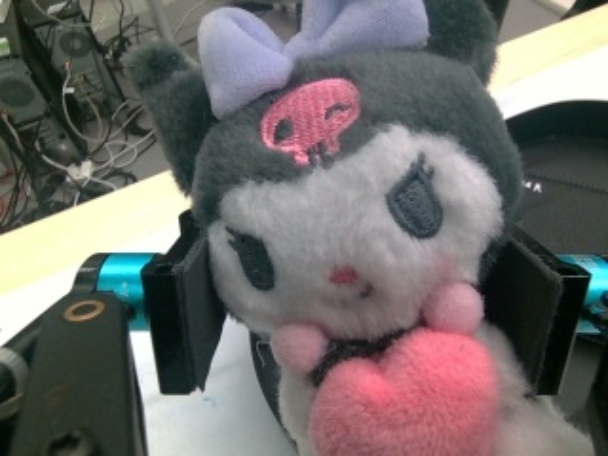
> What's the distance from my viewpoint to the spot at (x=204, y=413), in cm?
19.4 centimeters
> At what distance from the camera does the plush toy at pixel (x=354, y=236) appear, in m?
0.073 meters
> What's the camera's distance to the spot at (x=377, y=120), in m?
0.075 meters
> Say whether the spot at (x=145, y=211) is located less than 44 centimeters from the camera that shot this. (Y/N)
Y
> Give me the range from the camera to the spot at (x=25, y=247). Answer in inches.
11.0 inches
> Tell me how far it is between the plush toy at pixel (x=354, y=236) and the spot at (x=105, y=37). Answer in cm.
196.0 centimeters
